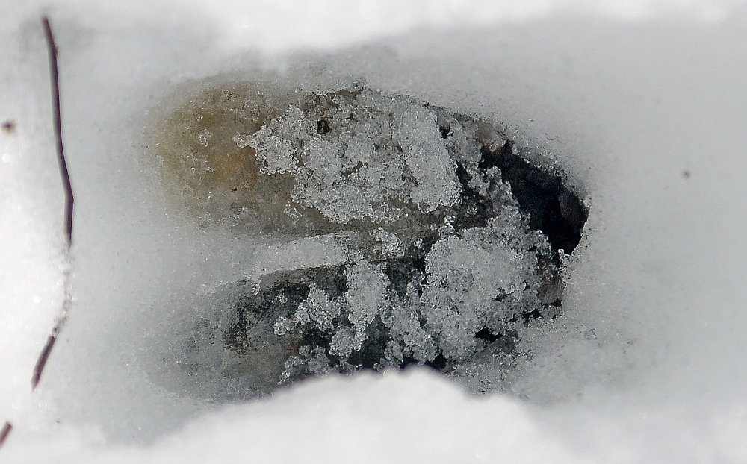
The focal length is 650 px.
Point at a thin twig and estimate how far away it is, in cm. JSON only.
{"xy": [67, 198], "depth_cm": 10.6}
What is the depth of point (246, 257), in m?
0.121
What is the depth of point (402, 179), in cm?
12.4
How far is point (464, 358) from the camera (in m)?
0.121
